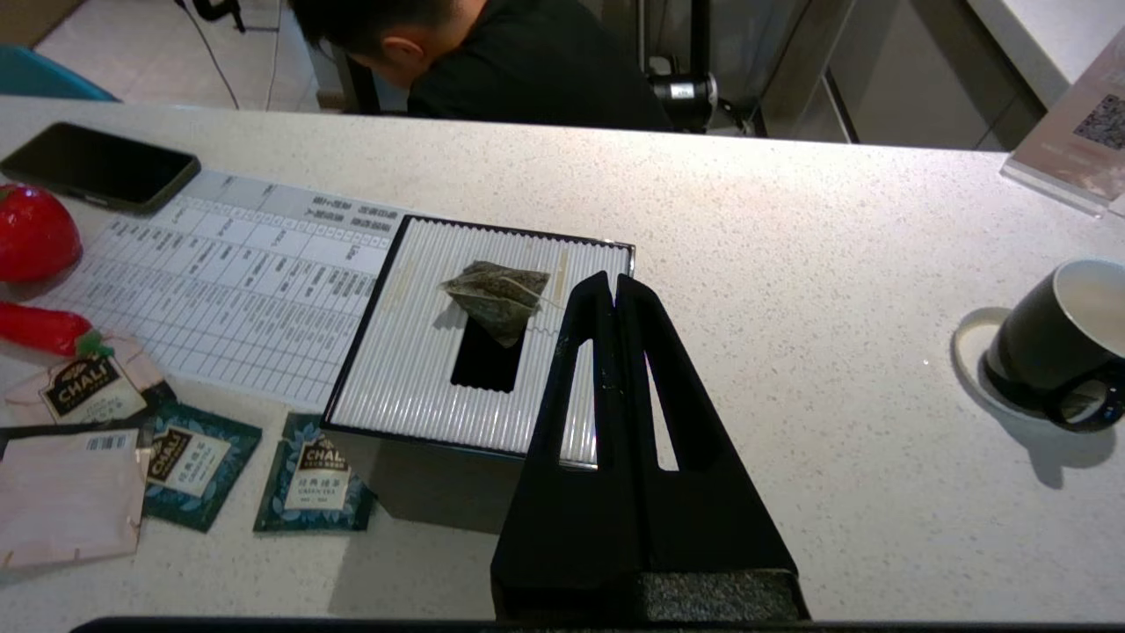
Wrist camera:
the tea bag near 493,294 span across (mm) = 41
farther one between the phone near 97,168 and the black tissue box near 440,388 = phone
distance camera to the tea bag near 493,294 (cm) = 28.6
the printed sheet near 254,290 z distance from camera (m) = 0.484
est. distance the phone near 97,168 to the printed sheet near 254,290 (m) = 0.221
